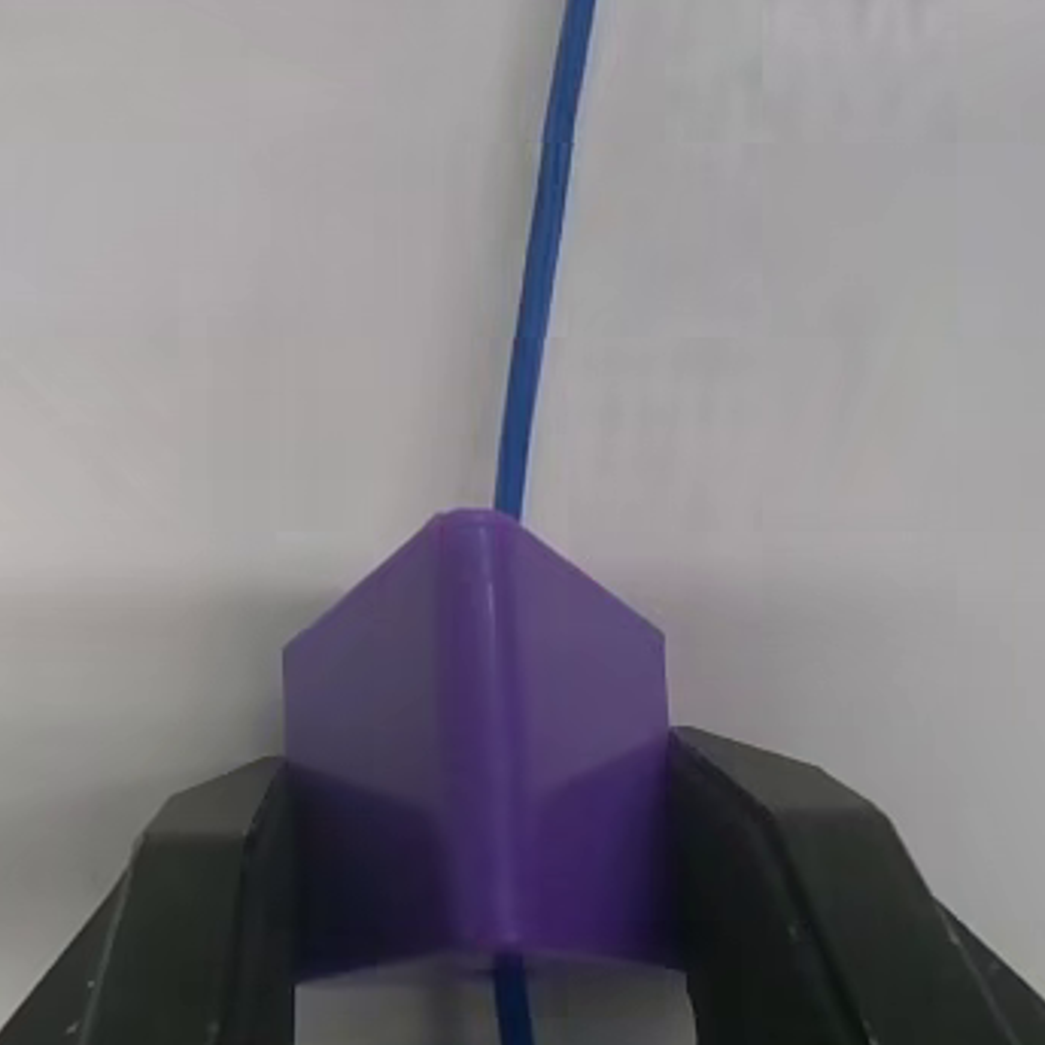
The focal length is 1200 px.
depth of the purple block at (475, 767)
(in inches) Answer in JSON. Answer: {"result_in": 3.0}
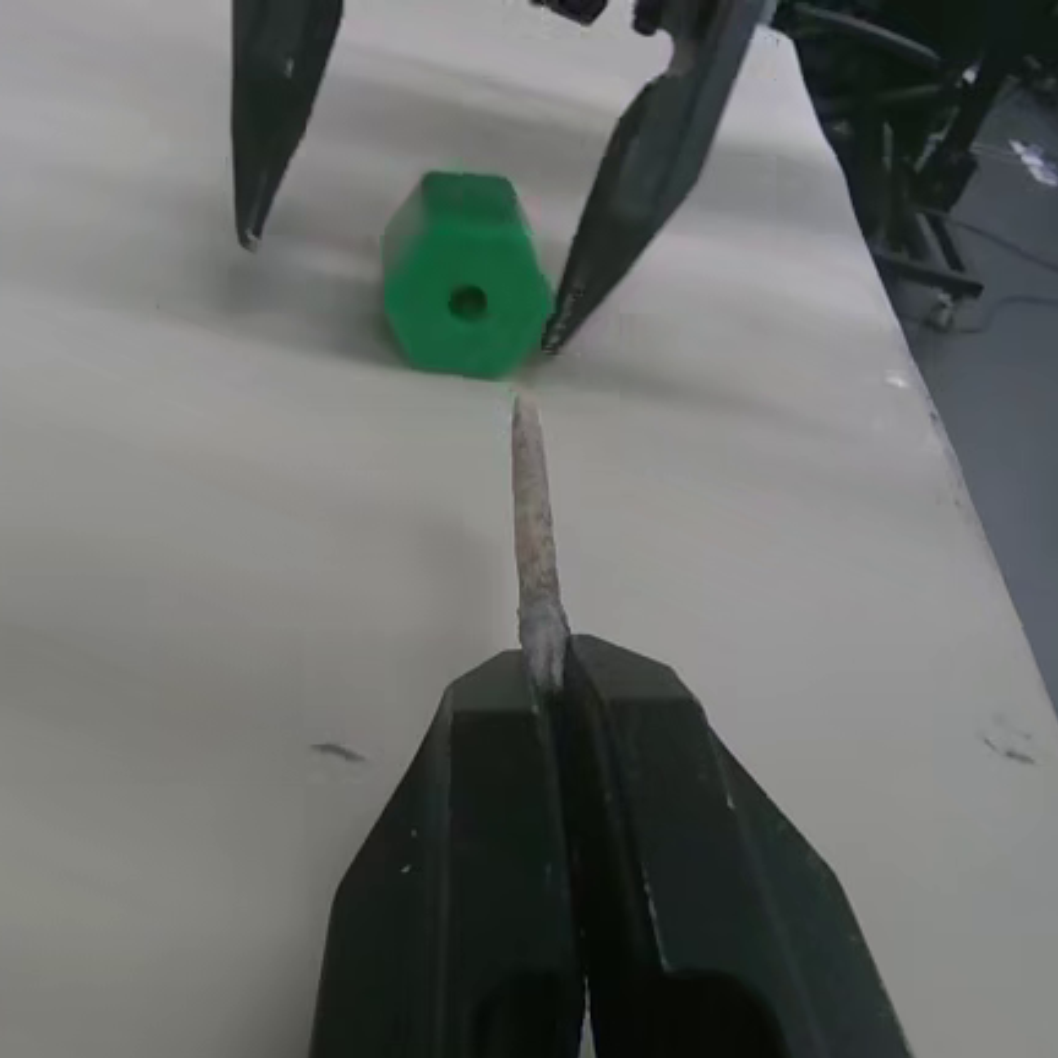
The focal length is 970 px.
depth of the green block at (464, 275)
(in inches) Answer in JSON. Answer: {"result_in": 6.6}
